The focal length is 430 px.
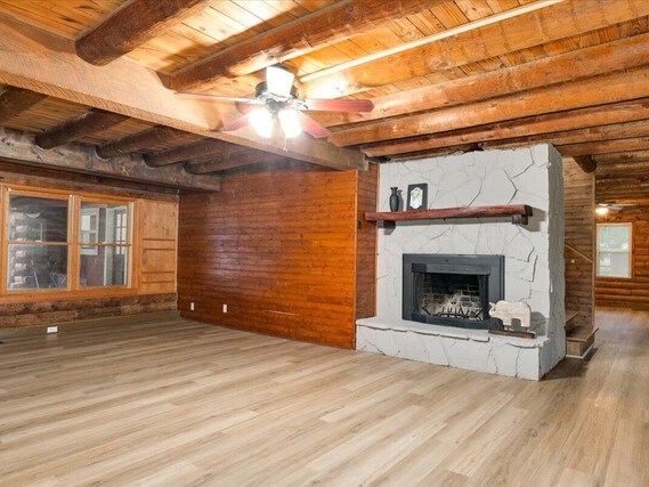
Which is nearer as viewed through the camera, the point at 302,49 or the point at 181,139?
the point at 302,49

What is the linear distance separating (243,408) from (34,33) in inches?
117

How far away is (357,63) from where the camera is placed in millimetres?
2931

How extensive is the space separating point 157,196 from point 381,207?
4357 mm

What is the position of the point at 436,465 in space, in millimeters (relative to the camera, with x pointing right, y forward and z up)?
(672, 2561, -1334)

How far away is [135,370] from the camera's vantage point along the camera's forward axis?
15.1 ft

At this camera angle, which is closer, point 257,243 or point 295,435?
point 295,435

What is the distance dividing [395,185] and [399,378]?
264 centimetres

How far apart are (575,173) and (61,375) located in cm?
725

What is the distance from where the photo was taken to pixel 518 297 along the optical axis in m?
4.80

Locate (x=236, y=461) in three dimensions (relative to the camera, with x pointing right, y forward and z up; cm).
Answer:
(-53, 263, -132)

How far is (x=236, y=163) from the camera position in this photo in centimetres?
625

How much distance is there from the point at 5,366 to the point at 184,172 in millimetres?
3603

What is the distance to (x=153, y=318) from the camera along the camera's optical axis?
7.81 meters

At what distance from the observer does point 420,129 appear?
4218 mm

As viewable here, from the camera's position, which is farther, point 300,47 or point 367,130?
point 367,130

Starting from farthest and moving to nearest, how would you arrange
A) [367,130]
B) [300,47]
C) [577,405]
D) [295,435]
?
[367,130] > [577,405] > [295,435] > [300,47]

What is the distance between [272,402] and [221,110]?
2556mm

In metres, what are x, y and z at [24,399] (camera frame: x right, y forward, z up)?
(-2.49, 3.68, -1.30)

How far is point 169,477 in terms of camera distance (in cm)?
243

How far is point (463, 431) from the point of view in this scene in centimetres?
304

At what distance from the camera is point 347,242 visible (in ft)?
18.6

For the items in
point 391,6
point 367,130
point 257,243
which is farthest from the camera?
point 257,243
